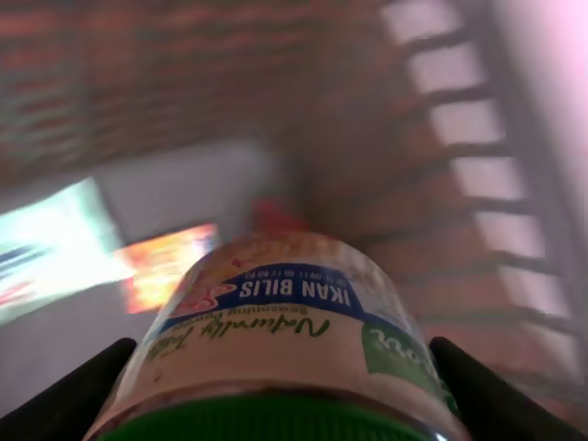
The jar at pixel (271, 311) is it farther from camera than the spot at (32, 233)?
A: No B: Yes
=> A: No
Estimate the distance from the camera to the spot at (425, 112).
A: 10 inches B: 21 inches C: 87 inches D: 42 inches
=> A: 10 inches
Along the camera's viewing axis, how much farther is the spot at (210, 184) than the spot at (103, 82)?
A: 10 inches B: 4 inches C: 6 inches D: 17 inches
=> C: 6 inches
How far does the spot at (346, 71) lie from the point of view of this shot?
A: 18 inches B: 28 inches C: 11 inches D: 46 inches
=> C: 11 inches
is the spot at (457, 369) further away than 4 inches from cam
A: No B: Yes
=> A: No
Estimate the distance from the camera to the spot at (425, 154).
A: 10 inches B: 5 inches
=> A: 10 inches
